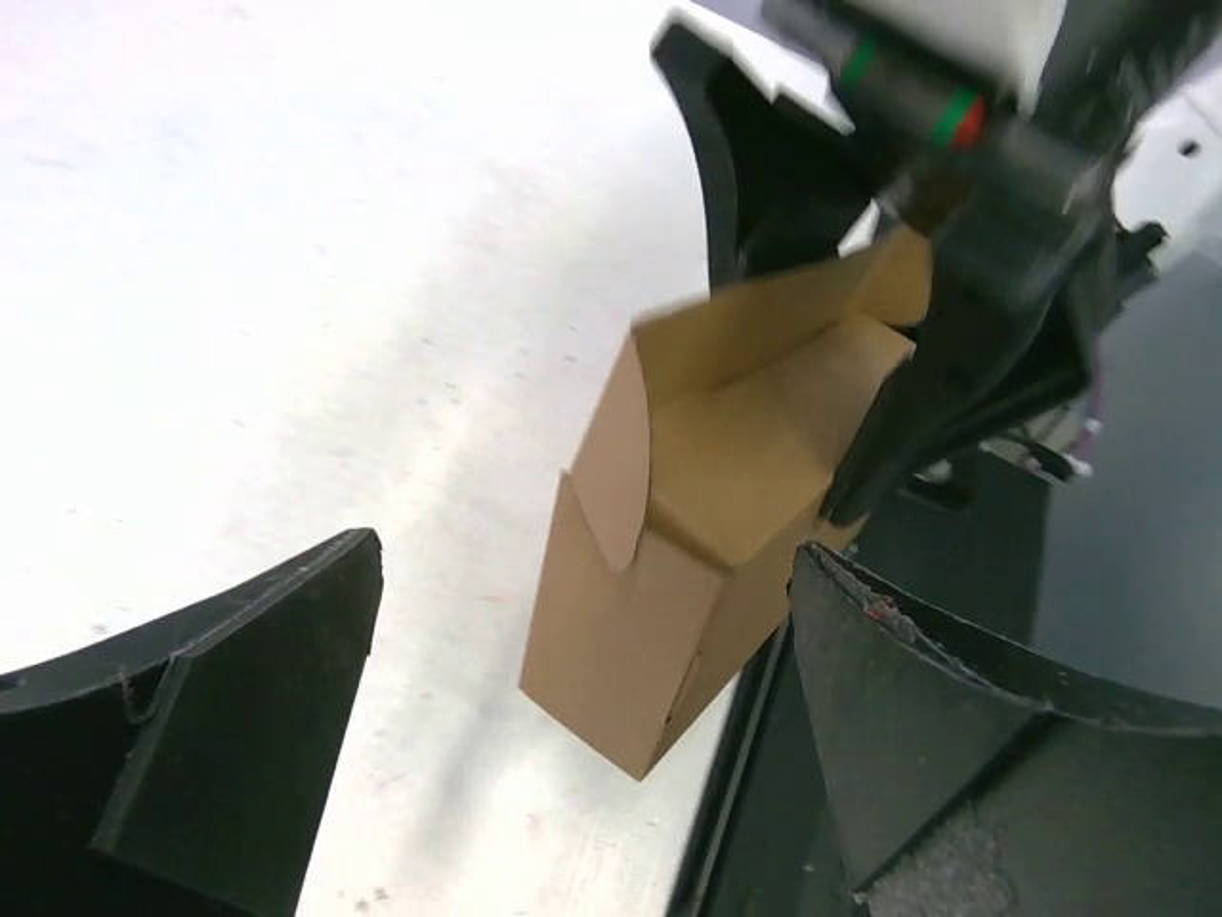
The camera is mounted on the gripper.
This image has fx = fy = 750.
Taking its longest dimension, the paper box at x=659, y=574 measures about 0.168 metres.
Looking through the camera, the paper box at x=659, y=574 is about 0.191 metres away.
